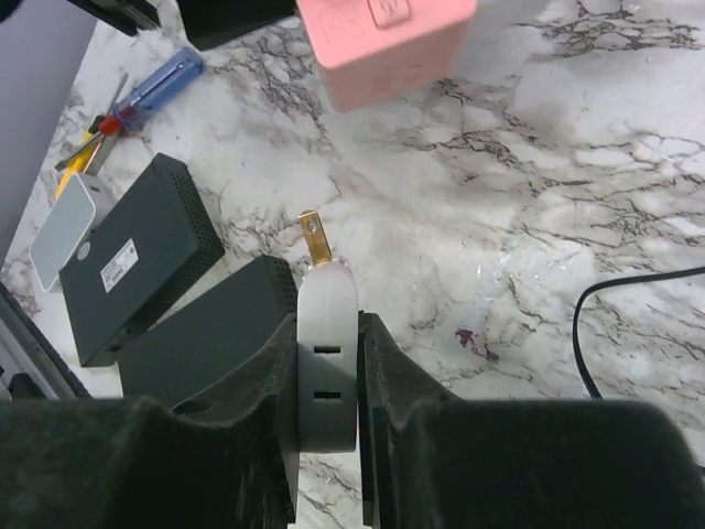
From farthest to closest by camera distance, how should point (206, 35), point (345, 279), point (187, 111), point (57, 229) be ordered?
1. point (57, 229)
2. point (187, 111)
3. point (206, 35)
4. point (345, 279)

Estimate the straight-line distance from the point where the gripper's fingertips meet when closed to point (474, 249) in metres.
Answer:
0.110

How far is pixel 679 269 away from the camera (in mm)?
184

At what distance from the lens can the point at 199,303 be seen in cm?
29.0

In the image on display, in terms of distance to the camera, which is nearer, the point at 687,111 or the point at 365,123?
the point at 687,111

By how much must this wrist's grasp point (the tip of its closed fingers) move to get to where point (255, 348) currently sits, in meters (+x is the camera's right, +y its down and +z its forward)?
(-0.055, 0.030, 0.113)

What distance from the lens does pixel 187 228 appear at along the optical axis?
0.307 metres

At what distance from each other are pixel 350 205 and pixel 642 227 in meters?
0.156

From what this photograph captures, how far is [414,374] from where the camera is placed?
3.61 inches

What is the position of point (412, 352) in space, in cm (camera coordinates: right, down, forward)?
(3.1, 4.7, 23.8)

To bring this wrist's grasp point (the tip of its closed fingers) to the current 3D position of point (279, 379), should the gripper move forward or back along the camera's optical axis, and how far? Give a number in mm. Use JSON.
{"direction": "back", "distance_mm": 60}

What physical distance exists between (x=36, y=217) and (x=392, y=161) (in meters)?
0.438

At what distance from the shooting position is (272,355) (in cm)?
10.4

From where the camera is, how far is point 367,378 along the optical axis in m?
0.091

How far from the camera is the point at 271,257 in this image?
0.275 meters

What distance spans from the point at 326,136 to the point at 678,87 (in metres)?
0.192

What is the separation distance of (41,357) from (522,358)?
45.8 cm

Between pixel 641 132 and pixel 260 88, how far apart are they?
0.255m

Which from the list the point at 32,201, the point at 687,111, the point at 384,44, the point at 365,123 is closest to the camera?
the point at 384,44

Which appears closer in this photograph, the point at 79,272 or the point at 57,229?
the point at 79,272

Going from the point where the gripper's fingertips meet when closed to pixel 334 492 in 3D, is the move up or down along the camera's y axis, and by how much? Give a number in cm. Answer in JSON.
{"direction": "down", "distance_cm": 11.1}

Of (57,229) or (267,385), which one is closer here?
(267,385)

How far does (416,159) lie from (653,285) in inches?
5.37

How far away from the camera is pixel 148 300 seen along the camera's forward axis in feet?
1.050

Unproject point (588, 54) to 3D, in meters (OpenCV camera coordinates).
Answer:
(0.117, -0.107, 0.215)

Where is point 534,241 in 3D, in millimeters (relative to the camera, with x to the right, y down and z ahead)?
(89, -13, 215)

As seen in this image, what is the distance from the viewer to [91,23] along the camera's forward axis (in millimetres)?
517
